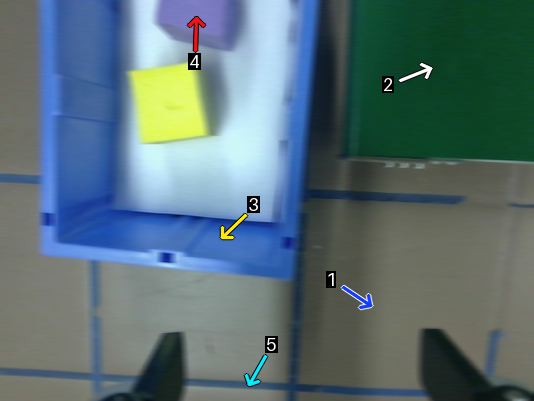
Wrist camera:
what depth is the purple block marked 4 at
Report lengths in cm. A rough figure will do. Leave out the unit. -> 33
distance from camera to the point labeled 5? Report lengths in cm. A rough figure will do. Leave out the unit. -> 47
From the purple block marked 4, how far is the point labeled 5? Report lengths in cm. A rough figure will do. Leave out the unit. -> 41
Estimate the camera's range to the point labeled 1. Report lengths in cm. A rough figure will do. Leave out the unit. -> 45
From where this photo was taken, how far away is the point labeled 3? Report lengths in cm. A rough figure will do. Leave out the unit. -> 37
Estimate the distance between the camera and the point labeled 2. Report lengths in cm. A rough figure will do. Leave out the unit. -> 35
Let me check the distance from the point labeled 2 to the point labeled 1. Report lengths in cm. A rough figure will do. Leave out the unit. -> 27
